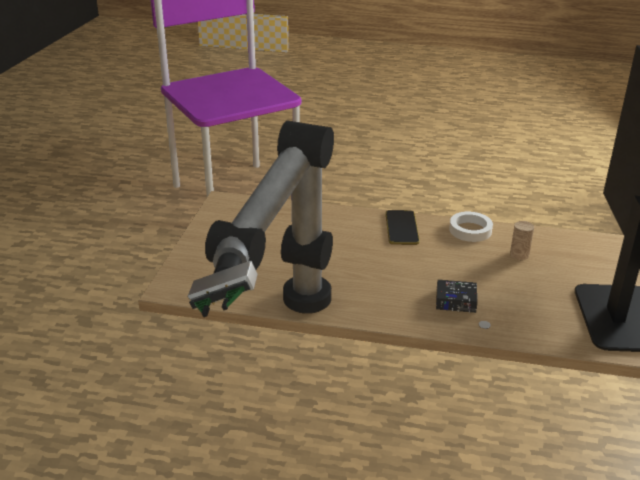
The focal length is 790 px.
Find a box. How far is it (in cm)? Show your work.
Position in the image: (456, 296)
Endpoints: (436, 294), (476, 297)
Size in pixels = sqrt((476 - 436)^2 + (297 - 294)^2) = 40 px
True size ≈ 8.6 cm
Distance = focal length * true size / size in pixels = 790 * 8.6 / 40 = 169.8 cm
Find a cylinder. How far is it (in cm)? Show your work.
Position in the image: (521, 240)
Endpoints: (518, 259), (525, 221)
Size in pixels = sqrt((525 - 518)^2 + (259 - 221)^2) = 39 px
True size ≈ 9.2 cm
Distance = focal length * true size / size in pixels = 790 * 9.2 / 39 = 186.4 cm
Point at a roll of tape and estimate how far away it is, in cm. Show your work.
Position in the image: (471, 233)
Endpoints: (450, 227), (492, 227)
Size in pixels = 492 - 450 = 42 px
True size ≈ 10.3 cm
Distance = focal length * true size / size in pixels = 790 * 10.3 / 42 = 193.7 cm
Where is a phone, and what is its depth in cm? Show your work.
Position in the image: (402, 227)
Endpoints: (387, 229), (416, 225)
Size in pixels = sqrt((416 - 387)^2 + (229 - 225)^2) = 29 px
True size ≈ 7.3 cm
Distance = focal length * true size / size in pixels = 790 * 7.3 / 29 = 198.9 cm
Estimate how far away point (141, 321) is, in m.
2.618
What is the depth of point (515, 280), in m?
1.786
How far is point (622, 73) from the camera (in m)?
4.574
